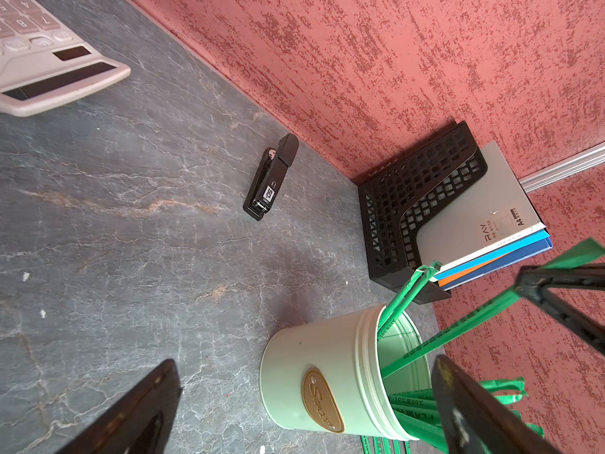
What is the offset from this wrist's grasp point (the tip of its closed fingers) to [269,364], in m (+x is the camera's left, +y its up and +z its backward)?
(0.039, -0.098, -0.198)

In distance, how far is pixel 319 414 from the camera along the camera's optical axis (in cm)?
23.9

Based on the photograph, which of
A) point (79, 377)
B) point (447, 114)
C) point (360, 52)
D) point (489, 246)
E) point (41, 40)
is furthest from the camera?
point (447, 114)

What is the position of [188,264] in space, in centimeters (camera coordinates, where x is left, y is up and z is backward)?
(12.6, -3.9, -28.4)

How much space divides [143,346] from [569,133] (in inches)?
36.86

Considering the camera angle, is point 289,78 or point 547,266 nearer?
point 547,266

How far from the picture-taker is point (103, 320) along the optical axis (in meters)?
0.215

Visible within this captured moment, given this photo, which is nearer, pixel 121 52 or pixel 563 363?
pixel 121 52

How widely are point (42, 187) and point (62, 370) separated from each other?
0.140 metres

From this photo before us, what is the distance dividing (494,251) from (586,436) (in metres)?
0.461

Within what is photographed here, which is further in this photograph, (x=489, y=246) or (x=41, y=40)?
(x=489, y=246)

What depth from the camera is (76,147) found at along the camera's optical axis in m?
0.246

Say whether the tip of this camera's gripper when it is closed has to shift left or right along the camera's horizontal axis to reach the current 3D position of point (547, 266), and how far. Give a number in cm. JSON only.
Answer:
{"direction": "right", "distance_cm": 16.7}

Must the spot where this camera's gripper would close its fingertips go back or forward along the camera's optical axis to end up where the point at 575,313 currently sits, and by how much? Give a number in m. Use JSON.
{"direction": "forward", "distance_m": 0.070}

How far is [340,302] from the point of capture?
0.461 metres

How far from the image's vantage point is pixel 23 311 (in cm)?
18.5

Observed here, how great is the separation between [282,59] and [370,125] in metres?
0.232

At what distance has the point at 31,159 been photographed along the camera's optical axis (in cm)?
21.9

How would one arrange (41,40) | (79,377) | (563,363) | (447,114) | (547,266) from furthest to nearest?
(563,363), (447,114), (41,40), (79,377), (547,266)

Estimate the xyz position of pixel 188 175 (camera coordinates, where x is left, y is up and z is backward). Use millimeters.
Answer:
(144, 61, -325)

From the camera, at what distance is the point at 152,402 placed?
3.14 inches

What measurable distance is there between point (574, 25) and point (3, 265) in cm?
78.4

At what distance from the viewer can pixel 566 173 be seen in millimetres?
702

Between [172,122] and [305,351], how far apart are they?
0.313 metres

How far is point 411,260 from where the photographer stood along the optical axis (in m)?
0.601

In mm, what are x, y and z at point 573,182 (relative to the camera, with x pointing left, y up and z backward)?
(-748, 115, -692)

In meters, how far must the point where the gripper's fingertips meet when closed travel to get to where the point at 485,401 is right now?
0.056
